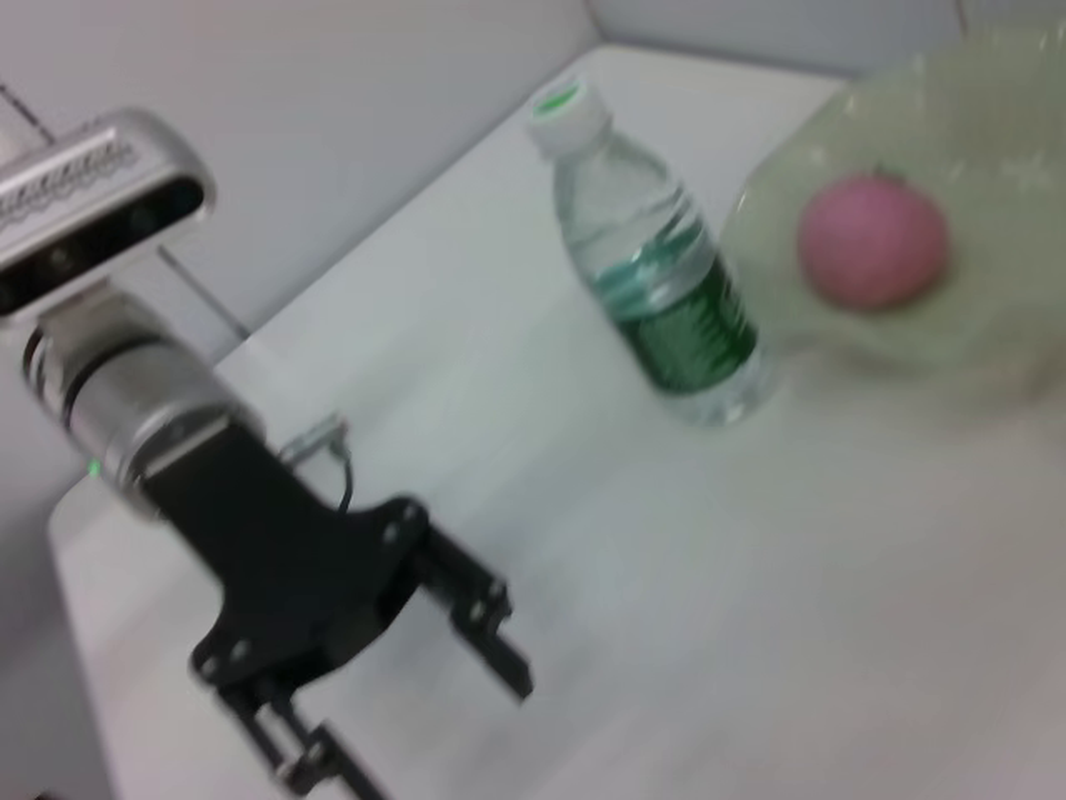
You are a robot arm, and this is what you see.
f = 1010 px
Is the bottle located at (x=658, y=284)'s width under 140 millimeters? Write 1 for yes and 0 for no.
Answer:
1
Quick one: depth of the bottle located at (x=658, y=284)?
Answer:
Somewhere near 42.8 centimeters.
